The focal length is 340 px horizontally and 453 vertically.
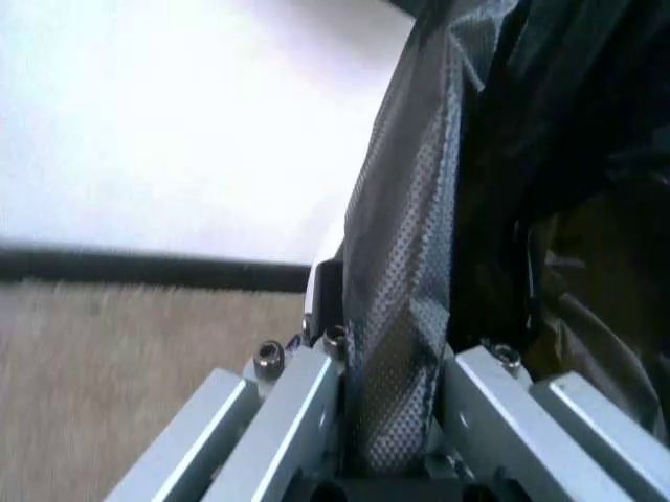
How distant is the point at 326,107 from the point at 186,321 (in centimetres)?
30.9

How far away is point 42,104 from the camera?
1.103ft

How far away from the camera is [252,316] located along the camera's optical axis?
1.857 ft

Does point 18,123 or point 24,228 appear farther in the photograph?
point 24,228

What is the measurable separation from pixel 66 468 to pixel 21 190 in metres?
0.24

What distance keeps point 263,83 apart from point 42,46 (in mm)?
207

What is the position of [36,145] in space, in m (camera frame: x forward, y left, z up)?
(0.358, 0.316, 0.086)

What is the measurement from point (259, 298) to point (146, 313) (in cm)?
17.6

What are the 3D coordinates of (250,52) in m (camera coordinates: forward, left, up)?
(0.374, 0.090, 0.167)

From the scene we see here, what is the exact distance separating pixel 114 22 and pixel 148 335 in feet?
0.96

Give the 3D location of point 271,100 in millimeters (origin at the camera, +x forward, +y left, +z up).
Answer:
(418, 75, 141)

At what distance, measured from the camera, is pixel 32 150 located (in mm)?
359

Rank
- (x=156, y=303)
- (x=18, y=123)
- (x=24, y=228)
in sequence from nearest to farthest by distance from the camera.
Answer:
(x=18, y=123) → (x=24, y=228) → (x=156, y=303)

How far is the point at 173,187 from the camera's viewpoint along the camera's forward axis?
0.45 m

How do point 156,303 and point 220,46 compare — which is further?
point 156,303

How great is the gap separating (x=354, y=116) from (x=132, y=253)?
1.137 feet

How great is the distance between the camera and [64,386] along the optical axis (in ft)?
1.26

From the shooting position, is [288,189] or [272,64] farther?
[288,189]

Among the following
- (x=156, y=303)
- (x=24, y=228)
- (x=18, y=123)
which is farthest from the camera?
(x=156, y=303)

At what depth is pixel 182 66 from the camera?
35.9cm

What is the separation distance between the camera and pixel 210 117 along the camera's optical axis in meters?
0.40

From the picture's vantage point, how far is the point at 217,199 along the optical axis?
479 mm

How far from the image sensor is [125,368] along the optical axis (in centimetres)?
42.6
